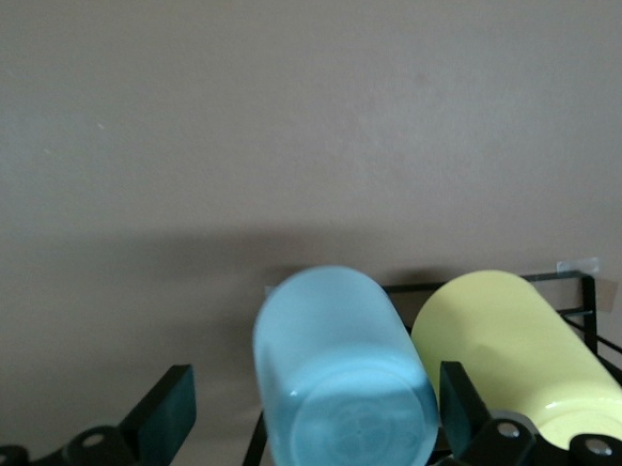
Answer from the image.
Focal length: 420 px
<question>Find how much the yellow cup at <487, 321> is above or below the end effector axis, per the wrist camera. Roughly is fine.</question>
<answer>up: 17 mm</answer>
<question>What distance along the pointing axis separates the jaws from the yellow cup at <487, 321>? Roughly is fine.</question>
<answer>8 mm</answer>
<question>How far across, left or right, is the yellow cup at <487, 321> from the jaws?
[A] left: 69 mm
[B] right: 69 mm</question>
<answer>[B]</answer>
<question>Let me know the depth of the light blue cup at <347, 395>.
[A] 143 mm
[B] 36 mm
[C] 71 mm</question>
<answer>[A]</answer>
